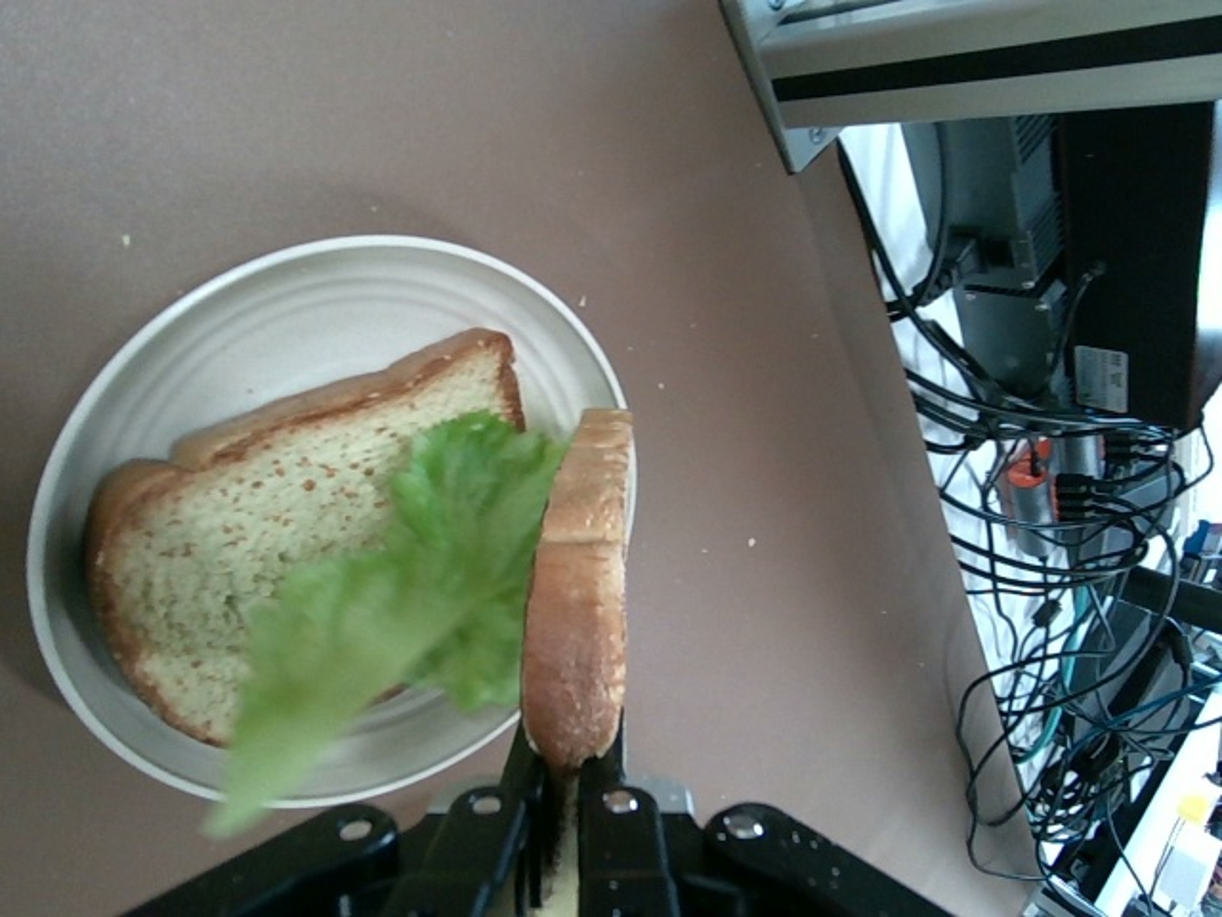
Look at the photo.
(1) Width across the top slice at <577, 595>, please. Tell me briefly.
Solution: About 17 millimetres, judging by the image.
(2) How far into the scene is the lettuce at <394, 595>, counting from the camera? Tell me briefly.
Solution: Estimated at 224 millimetres.
(3) What is the depth value of the top slice at <577, 595>? Tell me briefly.
Solution: Roughly 135 millimetres.
